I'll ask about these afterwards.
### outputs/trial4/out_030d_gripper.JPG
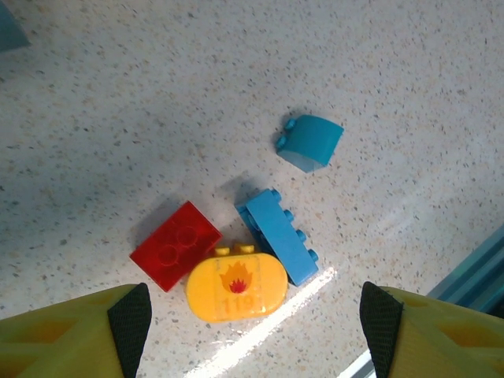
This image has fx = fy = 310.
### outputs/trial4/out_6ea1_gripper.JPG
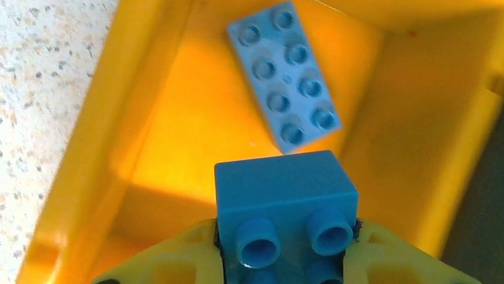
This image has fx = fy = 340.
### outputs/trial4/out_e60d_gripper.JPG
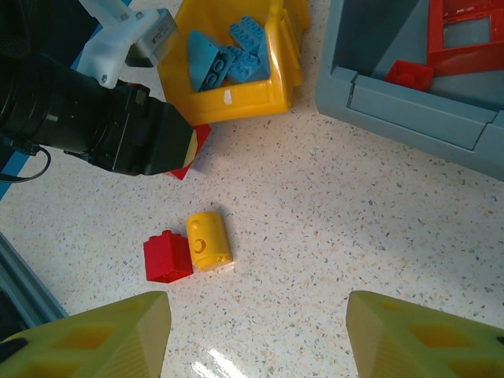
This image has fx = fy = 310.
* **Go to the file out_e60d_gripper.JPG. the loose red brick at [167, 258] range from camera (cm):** 28.4
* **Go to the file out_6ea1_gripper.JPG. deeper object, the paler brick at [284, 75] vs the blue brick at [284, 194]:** paler brick
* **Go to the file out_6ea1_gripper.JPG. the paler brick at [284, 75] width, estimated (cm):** 3.1
